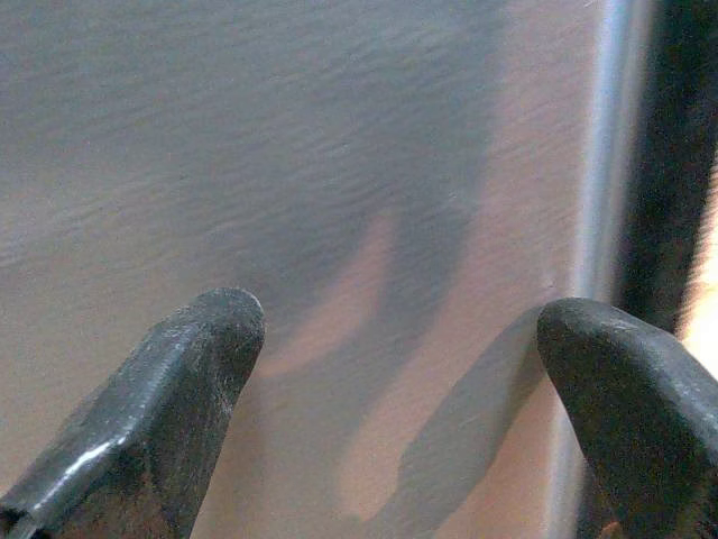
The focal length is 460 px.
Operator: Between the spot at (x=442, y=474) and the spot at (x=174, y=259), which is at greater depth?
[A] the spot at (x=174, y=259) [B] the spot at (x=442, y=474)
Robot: [B]
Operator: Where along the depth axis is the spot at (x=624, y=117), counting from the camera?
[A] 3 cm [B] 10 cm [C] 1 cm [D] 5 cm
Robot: [B]
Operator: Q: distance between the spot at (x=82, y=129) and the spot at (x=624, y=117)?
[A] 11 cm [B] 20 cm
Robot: [A]
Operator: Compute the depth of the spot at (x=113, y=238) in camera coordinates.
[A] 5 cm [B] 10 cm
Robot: [B]
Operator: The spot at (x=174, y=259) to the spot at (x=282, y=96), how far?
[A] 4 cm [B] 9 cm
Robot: [A]
